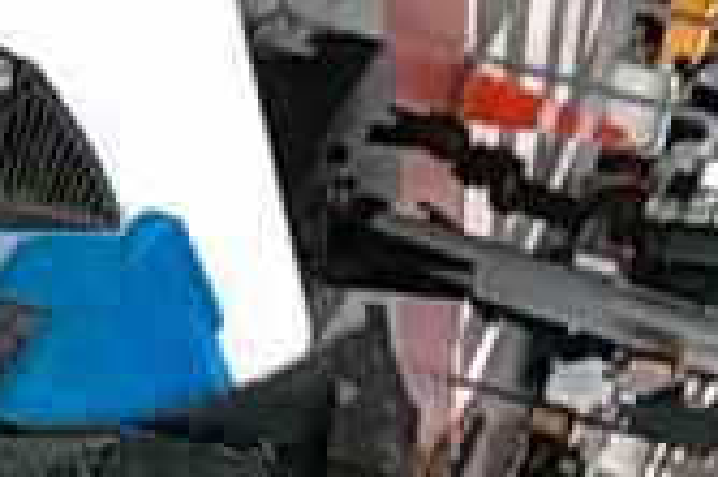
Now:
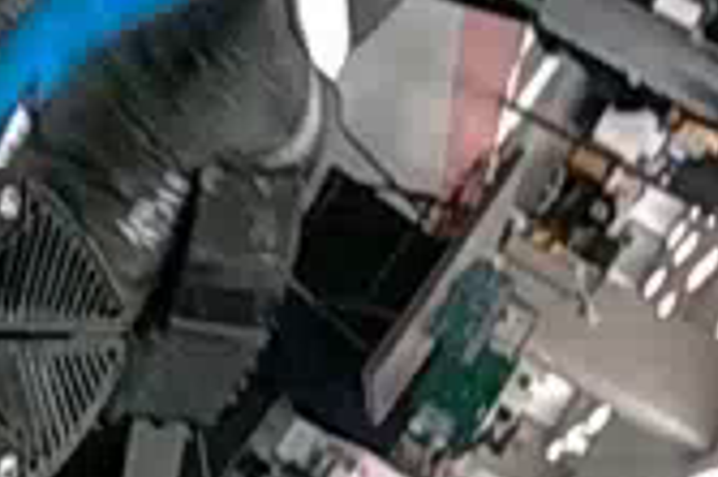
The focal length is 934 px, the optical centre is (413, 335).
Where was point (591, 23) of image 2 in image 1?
[521, 286]
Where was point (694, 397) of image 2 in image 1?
out of view
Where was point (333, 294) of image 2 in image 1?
out of view
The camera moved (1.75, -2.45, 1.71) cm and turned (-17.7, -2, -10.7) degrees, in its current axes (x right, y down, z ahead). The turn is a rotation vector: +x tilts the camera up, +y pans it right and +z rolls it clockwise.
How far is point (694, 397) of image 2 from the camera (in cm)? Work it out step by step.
Same point in image 1: out of view, so can't triangulate
Depth ≈ 696.3 cm
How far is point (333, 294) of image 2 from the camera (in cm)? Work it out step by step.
Same point in image 1: out of view, so can't triangulate
Depth ≈ 285.6 cm
